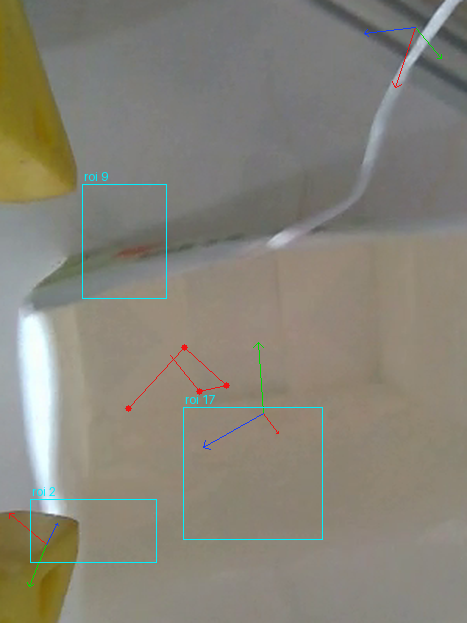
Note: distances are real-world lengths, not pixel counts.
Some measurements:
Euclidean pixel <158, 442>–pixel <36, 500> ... 0.088 m
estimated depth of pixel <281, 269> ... 0.423 m
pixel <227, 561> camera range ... 0.226 m
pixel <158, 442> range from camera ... 0.422 m
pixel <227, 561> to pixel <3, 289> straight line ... 0.239 m
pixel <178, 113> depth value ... 0.396 m
